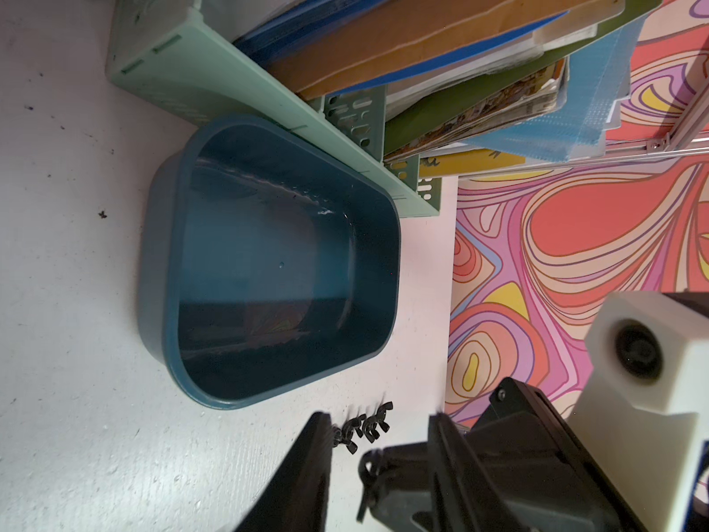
Question: In this photo, does the held wing nut seen at (349, 434) lie less than 12 inches from the point the shot was taken from?
(A) No
(B) Yes
Answer: A

Question: What's the depth to pixel (558, 321)?
(A) 13.3 inches
(B) 25.9 inches
Answer: B

Question: What is the direct line distance between pixel (425, 246) and the held wing nut seen at (349, 434)?
(A) 4.3 inches
(B) 6.3 inches
(C) 9.2 inches
(D) 13.5 inches
Answer: D

Question: What's the depth to pixel (29, 248)?
(A) 3.6 inches
(B) 6.2 inches
Answer: B

Question: Measure pixel (117, 259) to pixel (254, 483), straight line.
(A) 5.0 inches
(B) 8.2 inches
Answer: B

Question: Order pixel (425, 246) and pixel (117, 259) by distance to the camera: which is closest?
(A) pixel (117, 259)
(B) pixel (425, 246)
Answer: A

Question: 3 inches: is pixel (693, 436) farther than that from the camera?
(A) Yes
(B) No
Answer: A

